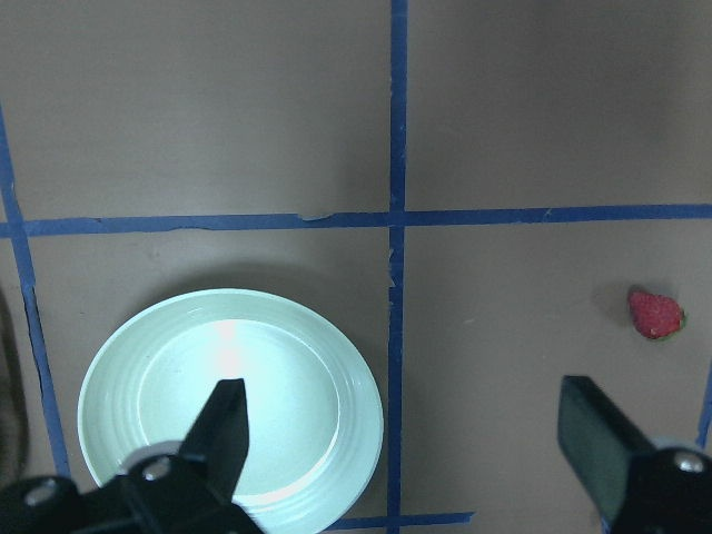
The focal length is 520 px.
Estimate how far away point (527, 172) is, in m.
0.335
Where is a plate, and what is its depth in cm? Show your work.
Pixel: (315, 411)
Opposite edges: (92, 362), (380, 445)
Apparent size = sqrt((380 - 92)**2 + (445 - 362)**2) = 300 px
Physical size ~ 19.3 cm
Depth = focal length * physical size / apparent size = 520 * 19.3 / 300 = 33.5 cm
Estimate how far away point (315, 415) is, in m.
0.363
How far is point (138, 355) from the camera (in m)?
0.337
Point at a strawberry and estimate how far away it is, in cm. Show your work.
Pixel: (659, 316)
Opposite edges: (650, 338), (660, 295)
Apparent size = sqrt((660 - 650)**2 + (338 - 295)**2) = 44 px
Physical size ~ 3.0 cm
Depth = focal length * physical size / apparent size = 520 * 3.0 / 44 = 35.5 cm
